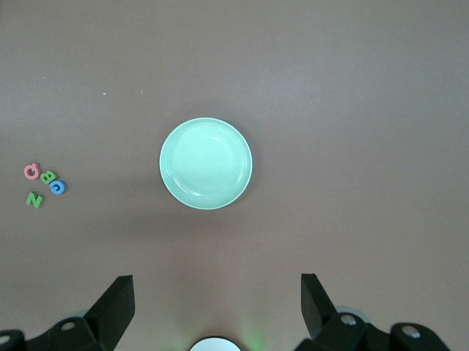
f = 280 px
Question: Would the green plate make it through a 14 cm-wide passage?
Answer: no

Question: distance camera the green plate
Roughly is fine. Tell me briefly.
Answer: About 62 cm.

